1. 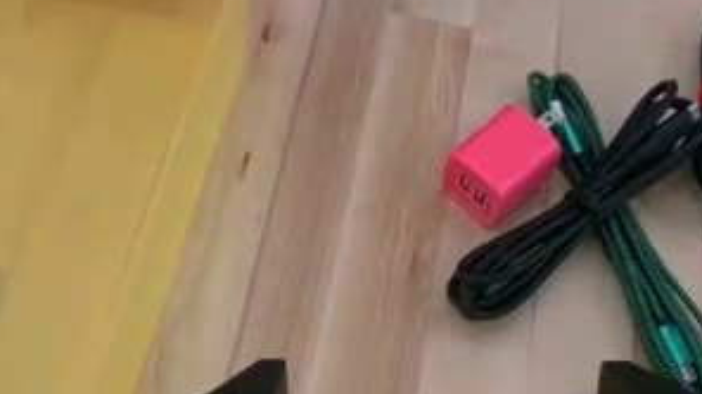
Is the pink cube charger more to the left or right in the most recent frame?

right

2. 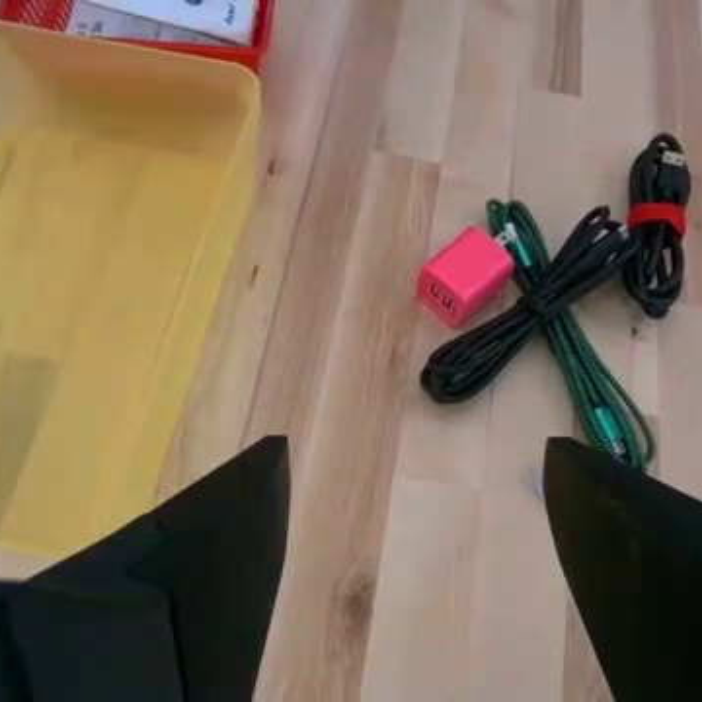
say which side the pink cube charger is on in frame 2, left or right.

right

